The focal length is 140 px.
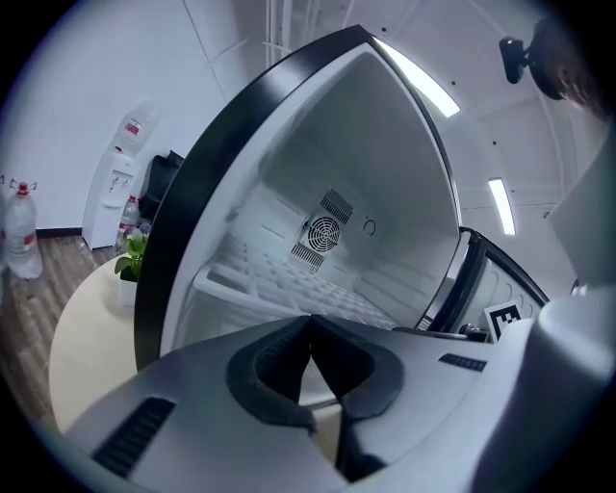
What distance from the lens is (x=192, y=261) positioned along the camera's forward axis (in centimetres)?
6.3

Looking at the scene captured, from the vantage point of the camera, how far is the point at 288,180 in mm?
264

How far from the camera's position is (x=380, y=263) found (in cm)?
36.8

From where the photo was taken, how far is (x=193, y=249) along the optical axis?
62 millimetres

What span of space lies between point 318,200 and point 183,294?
28.3 cm

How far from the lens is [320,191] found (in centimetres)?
29.8

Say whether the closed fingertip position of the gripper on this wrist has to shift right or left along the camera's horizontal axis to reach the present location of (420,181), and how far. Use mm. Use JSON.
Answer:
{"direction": "right", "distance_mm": 178}

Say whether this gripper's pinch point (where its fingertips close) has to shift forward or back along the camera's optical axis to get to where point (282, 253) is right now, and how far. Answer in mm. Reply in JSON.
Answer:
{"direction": "forward", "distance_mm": 194}

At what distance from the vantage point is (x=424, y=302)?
24.3 centimetres

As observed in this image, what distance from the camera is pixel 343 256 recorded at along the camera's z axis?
37.2 centimetres

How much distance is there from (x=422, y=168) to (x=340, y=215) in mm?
197

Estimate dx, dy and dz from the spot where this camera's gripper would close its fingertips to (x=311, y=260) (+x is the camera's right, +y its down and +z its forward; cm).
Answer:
(0.0, -1.8, 22.7)

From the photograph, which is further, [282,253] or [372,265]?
[372,265]

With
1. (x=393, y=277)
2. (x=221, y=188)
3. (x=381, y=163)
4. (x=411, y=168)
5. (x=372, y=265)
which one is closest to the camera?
(x=221, y=188)

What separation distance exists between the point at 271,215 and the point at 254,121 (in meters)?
0.222

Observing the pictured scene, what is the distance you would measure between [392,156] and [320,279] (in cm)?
30.4

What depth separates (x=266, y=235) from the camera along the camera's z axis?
27.9 centimetres

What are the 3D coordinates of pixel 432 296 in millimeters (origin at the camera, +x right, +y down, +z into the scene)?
(258, 106, 237)

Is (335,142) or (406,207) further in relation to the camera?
(406,207)

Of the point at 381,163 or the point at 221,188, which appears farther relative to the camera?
the point at 381,163

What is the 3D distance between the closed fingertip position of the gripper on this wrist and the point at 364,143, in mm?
240

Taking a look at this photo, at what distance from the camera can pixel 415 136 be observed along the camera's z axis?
0.128 m

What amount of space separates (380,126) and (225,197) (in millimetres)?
204

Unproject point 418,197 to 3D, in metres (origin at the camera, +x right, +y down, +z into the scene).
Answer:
(0.211, -0.091, 0.231)

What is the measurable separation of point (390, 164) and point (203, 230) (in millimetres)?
264

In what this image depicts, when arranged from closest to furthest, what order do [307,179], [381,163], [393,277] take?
[381,163], [307,179], [393,277]

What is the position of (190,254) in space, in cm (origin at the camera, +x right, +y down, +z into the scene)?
(-5.9, 0.5, 6.1)
